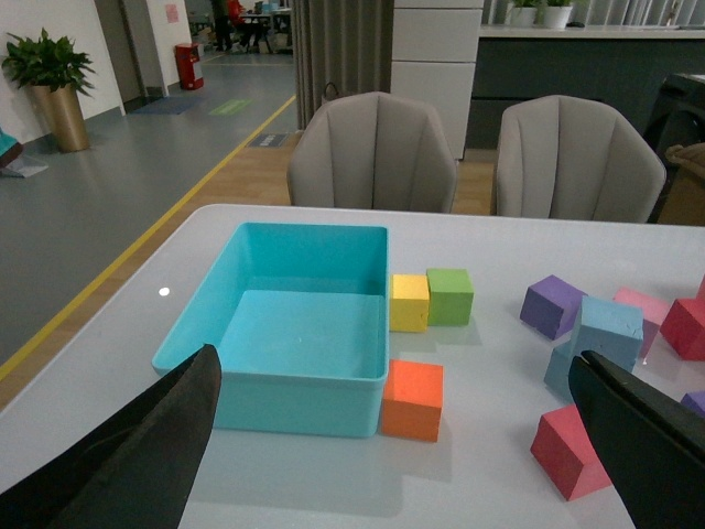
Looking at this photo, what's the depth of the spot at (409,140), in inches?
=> Somewhere near 43.2 in.
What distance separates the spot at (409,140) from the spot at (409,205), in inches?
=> Somewhere around 6.5 in.
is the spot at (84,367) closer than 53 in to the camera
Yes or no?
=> yes
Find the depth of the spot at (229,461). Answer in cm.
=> Estimated at 45.4 cm.
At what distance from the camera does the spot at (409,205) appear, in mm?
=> The depth is 1160 mm.
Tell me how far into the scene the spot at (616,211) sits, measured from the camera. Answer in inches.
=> About 44.1 in from the camera.
